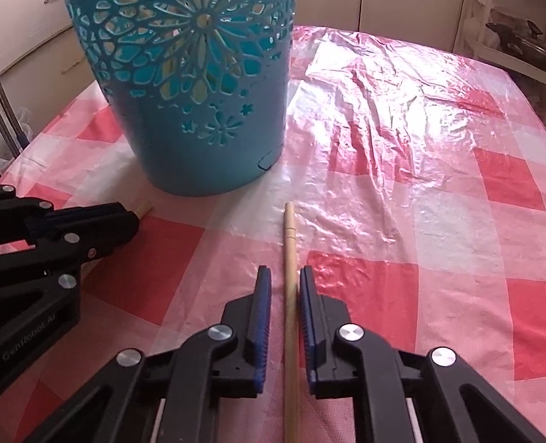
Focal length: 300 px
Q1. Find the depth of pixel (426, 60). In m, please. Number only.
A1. 0.261

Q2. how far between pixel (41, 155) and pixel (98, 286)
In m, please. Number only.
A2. 0.162

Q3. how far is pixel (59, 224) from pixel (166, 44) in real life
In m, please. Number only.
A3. 0.085

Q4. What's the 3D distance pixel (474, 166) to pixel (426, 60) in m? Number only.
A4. 0.177

